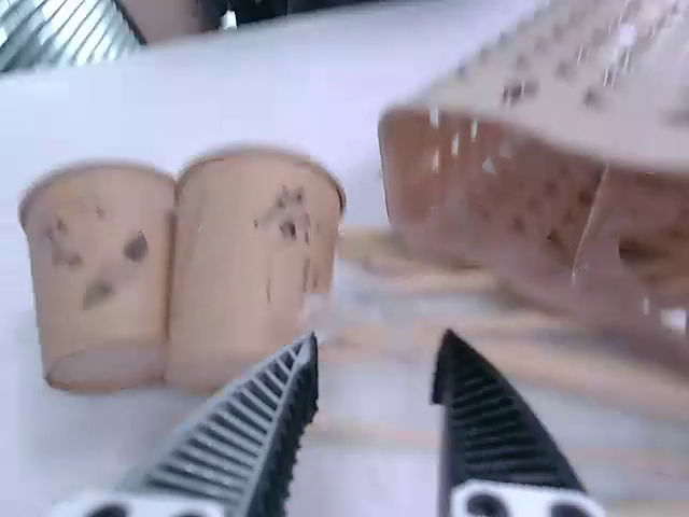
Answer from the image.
Query: Of the wooden chopsticks near (506,361) and pixel (279,423), which is a longer way from the camera?
Result: The wooden chopsticks near (506,361)
Query: I want to know how far pixel (590,444) is from the camera.
Result: 5.5 inches
Query: i need the depth for pixel (574,406)
Result: 5.7 inches
